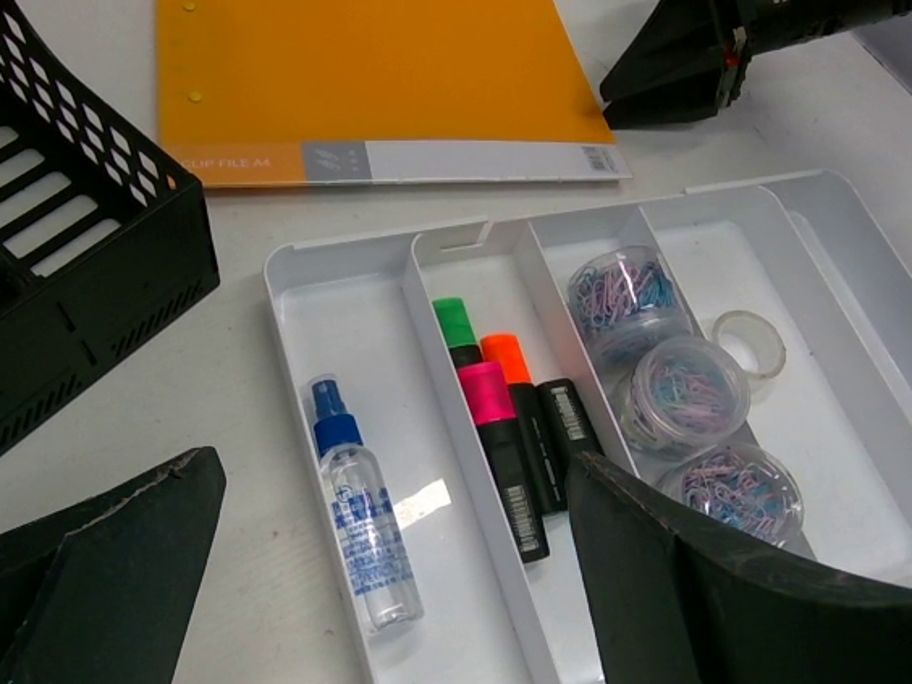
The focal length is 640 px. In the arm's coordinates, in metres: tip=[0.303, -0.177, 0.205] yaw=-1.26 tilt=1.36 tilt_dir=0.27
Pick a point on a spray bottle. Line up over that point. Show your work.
Spray bottle: pixel (364, 524)
Spot straight below the gripper: (340, 583)
Gap right in the picture ≈ 0.010 m
Gap up in the picture ≈ 0.028 m
Picture right, in the arm's axes = (cos(yaw), sin(yaw)) = (cos(-1.26), sin(-1.26)) = (0.306, -0.952)
Picture up, in the arm's axes = (-sin(yaw), cos(yaw)) = (0.952, 0.306)
Move = gap right × picture right + gap up × picture up = 0.010 × (0.306, -0.952) + 0.028 × (0.952, 0.306) = (0.030, -0.001) m
Target = tip + move = (0.303, -0.177) + (0.030, -0.001) = (0.333, -0.178) m
Length of the move = √(0.030² + (-0.001)²) = 0.030 m
Lined up already (within 0.02 m)? 0.030 ≥ 0.02, so no
